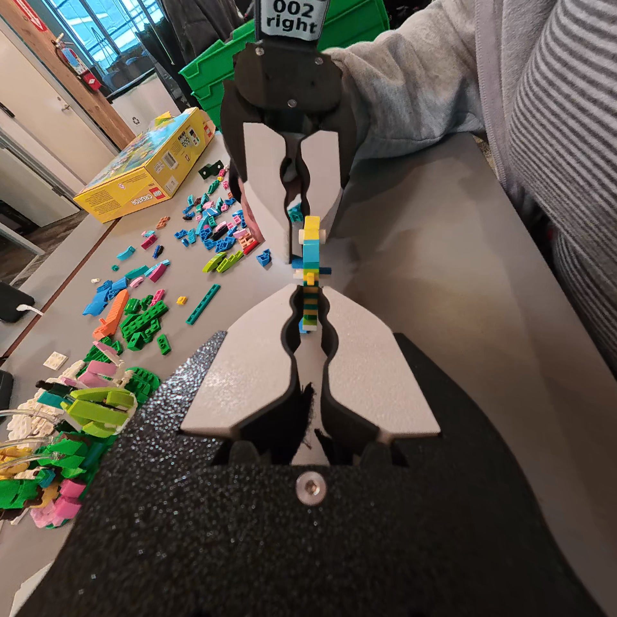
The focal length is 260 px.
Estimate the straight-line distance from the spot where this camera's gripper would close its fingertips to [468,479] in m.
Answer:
0.106

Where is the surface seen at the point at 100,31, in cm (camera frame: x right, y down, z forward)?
(-304.9, -405.2, 379.3)

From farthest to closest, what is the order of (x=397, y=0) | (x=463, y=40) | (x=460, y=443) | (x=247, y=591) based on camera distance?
(x=397, y=0)
(x=463, y=40)
(x=460, y=443)
(x=247, y=591)

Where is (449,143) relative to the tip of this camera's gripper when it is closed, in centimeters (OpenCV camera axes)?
(14.3, -15.9, 12.1)

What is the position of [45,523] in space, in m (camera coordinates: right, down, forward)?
(-0.172, 0.141, 0.170)

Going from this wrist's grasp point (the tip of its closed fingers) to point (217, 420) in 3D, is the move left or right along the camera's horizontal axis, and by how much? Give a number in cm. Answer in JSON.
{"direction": "left", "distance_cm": 2.3}

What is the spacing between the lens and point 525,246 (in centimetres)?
16.9

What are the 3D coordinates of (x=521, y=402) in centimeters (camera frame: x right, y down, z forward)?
(10.1, 4.5, 12.3)

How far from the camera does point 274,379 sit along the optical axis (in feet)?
0.251

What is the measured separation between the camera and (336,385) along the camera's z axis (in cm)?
7.5

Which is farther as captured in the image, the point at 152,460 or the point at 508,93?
the point at 508,93

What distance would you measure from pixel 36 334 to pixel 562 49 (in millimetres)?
557

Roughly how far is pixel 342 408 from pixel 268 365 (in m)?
0.026

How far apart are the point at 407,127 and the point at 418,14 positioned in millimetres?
88

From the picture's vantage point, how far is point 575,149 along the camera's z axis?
0.393 feet

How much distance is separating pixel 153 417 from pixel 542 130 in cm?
21.8

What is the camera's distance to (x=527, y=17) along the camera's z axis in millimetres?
151

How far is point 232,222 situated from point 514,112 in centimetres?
28.6

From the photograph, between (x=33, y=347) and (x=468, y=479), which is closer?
(x=468, y=479)

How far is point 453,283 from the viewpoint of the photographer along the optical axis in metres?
0.172

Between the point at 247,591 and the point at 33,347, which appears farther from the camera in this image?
the point at 33,347

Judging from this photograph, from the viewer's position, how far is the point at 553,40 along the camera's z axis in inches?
4.78

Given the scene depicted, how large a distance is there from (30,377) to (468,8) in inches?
22.14

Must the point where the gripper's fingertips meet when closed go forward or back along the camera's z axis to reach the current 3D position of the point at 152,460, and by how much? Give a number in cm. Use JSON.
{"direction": "back", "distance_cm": 8.7}

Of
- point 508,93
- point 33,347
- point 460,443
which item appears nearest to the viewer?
point 460,443

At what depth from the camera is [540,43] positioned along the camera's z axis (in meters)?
0.132

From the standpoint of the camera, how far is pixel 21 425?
23.0 cm
